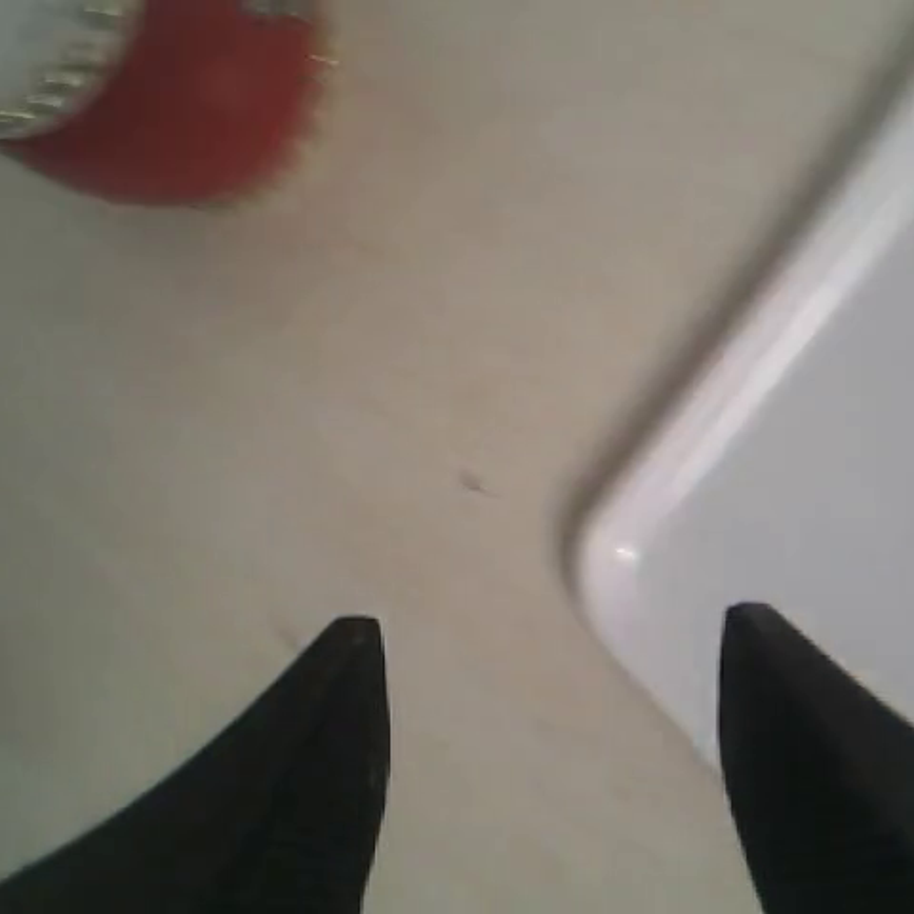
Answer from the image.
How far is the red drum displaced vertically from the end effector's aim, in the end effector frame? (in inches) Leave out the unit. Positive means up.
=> +2.5
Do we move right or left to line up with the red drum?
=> left
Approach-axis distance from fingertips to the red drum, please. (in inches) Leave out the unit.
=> 8.4
